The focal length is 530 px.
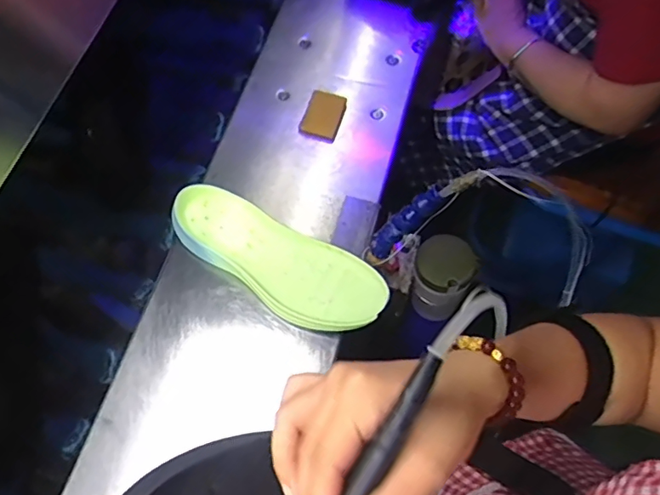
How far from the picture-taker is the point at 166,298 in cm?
63.8

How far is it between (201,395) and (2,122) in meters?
0.43

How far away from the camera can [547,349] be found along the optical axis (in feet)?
1.09

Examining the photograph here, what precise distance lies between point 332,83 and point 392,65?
4.00 inches

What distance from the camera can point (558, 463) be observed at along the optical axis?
49.8 cm

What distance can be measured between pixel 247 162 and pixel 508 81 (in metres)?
0.46

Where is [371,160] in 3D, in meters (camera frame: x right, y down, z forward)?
(0.056, -0.121, 0.741)

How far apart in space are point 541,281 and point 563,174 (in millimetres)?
475

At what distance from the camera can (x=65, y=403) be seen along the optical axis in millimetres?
693

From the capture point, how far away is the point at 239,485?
27.8 cm

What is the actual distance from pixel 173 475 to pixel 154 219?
522 mm

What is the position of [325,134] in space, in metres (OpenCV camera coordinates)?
(-0.007, -0.160, 0.755)

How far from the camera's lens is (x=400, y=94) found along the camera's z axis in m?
0.80

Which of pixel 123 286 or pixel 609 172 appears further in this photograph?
pixel 609 172

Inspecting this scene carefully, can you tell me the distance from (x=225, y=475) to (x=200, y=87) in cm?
70.7

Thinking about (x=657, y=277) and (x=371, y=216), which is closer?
(x=371, y=216)

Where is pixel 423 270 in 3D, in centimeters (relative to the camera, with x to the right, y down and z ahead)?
(11.8, 2.9, 68.5)

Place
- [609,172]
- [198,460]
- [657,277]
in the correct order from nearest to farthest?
[198,460] → [609,172] → [657,277]

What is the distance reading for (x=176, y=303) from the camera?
63.7 centimetres

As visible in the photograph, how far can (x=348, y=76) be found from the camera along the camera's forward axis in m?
0.80

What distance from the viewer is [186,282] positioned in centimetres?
64.9

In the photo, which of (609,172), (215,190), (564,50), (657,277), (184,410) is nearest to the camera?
(184,410)

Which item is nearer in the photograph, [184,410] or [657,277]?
[184,410]
